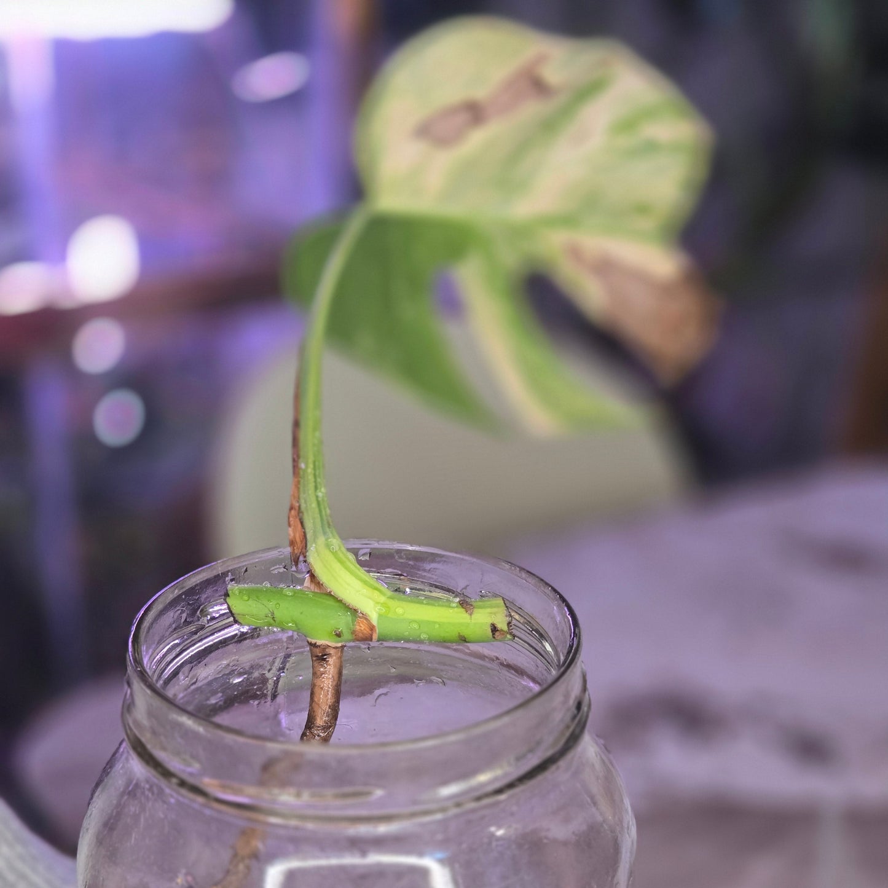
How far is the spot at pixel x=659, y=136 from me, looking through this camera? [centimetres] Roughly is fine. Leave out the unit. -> 30
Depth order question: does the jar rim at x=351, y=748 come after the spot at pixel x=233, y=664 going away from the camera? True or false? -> false
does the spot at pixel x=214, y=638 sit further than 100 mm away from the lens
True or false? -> true
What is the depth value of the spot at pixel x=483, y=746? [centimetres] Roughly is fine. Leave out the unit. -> 21
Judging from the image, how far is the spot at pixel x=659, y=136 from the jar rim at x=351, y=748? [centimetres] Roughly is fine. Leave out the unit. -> 15
